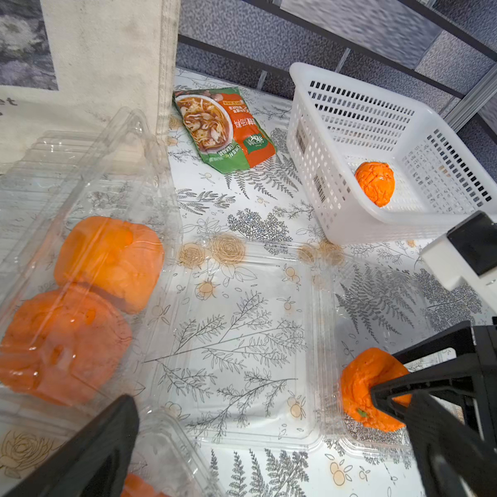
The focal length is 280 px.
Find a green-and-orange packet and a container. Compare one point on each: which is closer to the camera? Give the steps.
Green-and-orange packet: pixel (230, 138), depth ≈ 39.8 cm
Container: pixel (233, 361), depth ≈ 25.0 cm
Compare the depths: 25.0 < 39.8
Answer: container
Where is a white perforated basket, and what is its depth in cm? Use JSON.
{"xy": [354, 123], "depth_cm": 48.7}
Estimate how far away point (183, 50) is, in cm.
46.9
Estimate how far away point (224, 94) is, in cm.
41.5
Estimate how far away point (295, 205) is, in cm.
39.6
